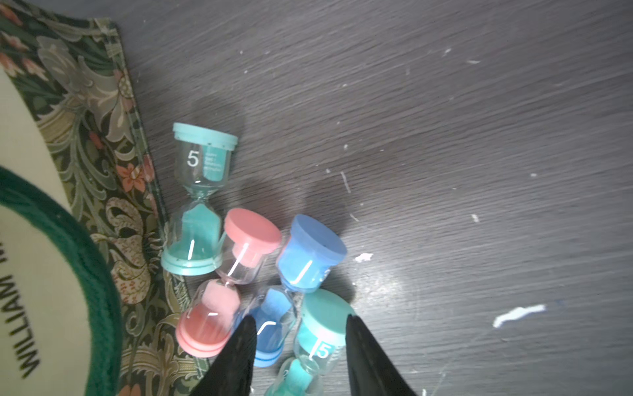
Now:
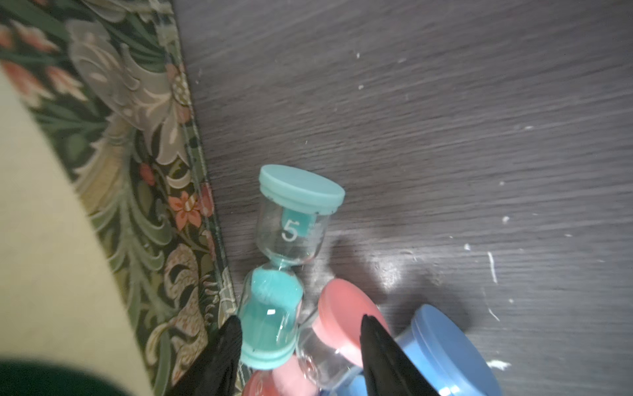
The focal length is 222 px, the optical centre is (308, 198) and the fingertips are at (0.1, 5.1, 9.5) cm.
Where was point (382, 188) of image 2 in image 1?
[269, 138]
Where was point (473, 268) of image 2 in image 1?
[334, 185]
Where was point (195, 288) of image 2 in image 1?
[139, 236]
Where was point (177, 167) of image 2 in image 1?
[124, 144]
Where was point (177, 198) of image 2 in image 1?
[123, 167]
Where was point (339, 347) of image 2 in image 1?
[244, 244]
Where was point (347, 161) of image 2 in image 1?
[244, 123]
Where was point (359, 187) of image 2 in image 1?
[255, 140]
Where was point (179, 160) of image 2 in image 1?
[125, 139]
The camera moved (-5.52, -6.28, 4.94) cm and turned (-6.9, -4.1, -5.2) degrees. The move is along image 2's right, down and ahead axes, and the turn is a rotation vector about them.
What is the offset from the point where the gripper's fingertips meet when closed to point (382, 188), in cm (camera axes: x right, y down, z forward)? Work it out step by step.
Same point in image 1: (269, 138)
Lens distortion: small
Corrected for the turn = (269, 138) rotated by (6.9, 4.1, 5.2) degrees = (291, 106)
Shift in x = 291 - 382 = -91 px
Pixels from centre = 291 - 308 = -17 px
Depth = (focal length × move right - pixels from centre × move ahead) / shift = (222 × (-5.52) - (-17) × 4.94) / (-91) = (-1225.44 - (-83.98)) / (-91) = -1141.46 / (-91) = 12.5 cm
Right of the camera = (x - centre x) × depth / focal length = (382 - 308) × 12.5 / 222 = 4.2 cm
Down from the camera = (y - centre y) × depth / focal length = (188 - 198) × 12.5 / 222 = -0.6 cm
Offset = (right, down, depth) - fingertips = (4.2, -0.6, 12.5) - (0.1, 5.1, 9.5) = (4.1, -5.7, 3.0) cm
Between the fingers? no
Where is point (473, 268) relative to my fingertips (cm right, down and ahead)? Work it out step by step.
Same point in image 1: (334, 185)
Lens distortion: small
Corrected for the turn = (334, 185) rotated by (6.9, 4.1, 5.2) degrees = (353, 161)
Shift in x = 353 - 473 = -120 px
Pixels from centre = 353 - 308 = 45 px
Depth = (focal length × move right - pixels from centre × move ahead) / shift = (222 × (-5.52) - 45 × 4.94) / (-120) = (-1225.44 - 222.3) / (-120) = -1447.74 / (-120) = 12.1 cm
Right of the camera ≈ 9.0 cm
Down from the camera ≈ 3.5 cm
Offset = (right, down, depth) - fingertips = (9.0, 3.5, 12.1) - (0.1, 5.1, 9.5) = (8.9, -1.6, 2.6) cm
Between the fingers? no
